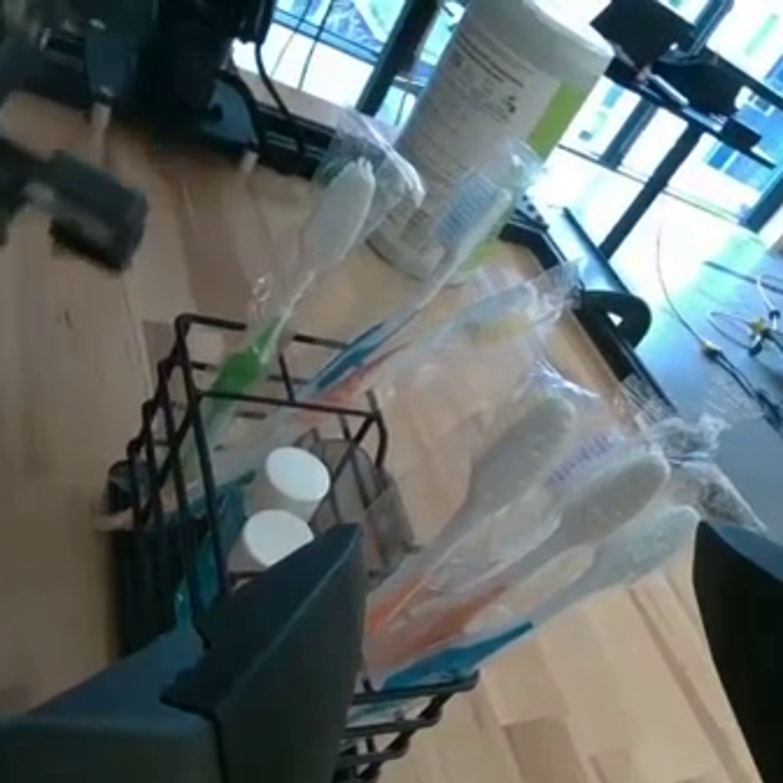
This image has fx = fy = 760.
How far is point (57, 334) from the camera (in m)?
0.369
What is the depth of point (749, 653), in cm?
9.0
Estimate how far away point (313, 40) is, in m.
3.041
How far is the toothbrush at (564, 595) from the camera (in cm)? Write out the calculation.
Real size ≈ 8.6 cm
Endpoints: (433, 678), (695, 513)
Size in the image = sqrt((695 - 433)^2 + (678 - 513)^2) = 310 px
Depth = focal length * real size / size in the image = 760 * 8.6 / 310 = 21.1 cm
